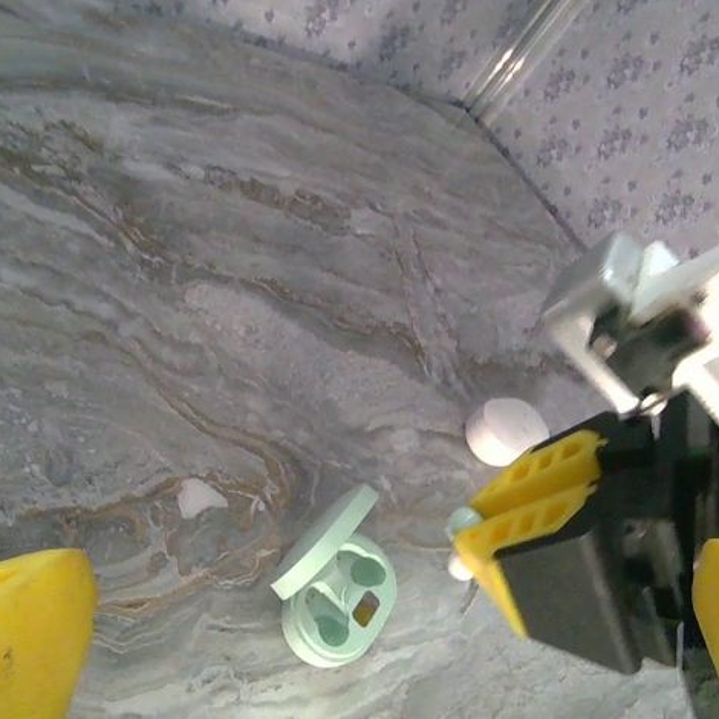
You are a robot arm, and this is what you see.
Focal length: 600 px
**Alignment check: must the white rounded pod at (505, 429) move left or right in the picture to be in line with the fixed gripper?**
left

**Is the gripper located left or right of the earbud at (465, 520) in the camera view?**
left

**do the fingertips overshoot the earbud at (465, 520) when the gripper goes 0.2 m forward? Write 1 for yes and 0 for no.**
1

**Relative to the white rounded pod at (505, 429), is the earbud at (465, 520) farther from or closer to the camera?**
closer

